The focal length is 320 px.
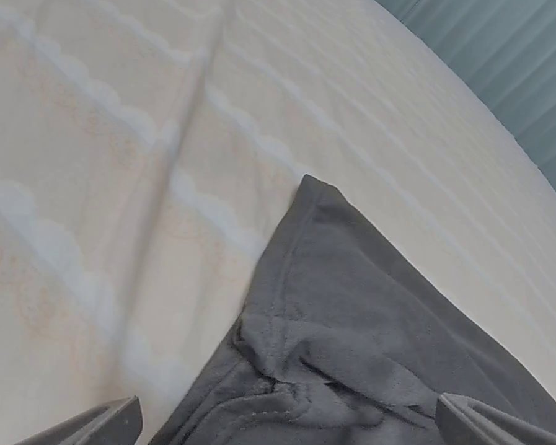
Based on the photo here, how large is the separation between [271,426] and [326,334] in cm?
4.9

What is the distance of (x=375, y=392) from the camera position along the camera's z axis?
0.134 metres

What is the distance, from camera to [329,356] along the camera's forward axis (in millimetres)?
135

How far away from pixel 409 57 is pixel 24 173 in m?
0.766

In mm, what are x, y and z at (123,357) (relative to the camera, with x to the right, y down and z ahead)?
(-56, 48, 104)

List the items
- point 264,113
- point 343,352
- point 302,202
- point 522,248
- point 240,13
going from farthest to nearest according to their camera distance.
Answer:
point 522,248 > point 240,13 > point 264,113 > point 302,202 > point 343,352

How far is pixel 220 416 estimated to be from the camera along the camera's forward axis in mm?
104

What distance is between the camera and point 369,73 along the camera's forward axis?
417mm

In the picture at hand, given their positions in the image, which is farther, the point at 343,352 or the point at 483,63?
the point at 483,63

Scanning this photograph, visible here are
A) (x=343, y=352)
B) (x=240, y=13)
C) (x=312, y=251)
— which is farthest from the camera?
(x=240, y=13)

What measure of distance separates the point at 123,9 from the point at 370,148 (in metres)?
0.247

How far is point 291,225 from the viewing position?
0.599 ft

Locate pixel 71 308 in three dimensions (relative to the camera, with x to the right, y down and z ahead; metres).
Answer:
(-0.076, 0.030, 0.103)

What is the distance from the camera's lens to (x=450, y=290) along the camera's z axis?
0.237 metres

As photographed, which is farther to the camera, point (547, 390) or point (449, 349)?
point (547, 390)

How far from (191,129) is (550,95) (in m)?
1.728

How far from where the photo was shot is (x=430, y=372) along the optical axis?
0.536ft

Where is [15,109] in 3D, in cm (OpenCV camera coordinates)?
(-13.2, -5.9, 13.1)

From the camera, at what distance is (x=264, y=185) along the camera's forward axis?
193 mm

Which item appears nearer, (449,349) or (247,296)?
(247,296)

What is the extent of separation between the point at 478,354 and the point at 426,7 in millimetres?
1570

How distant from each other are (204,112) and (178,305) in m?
0.128

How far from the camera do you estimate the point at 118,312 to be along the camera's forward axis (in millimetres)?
110
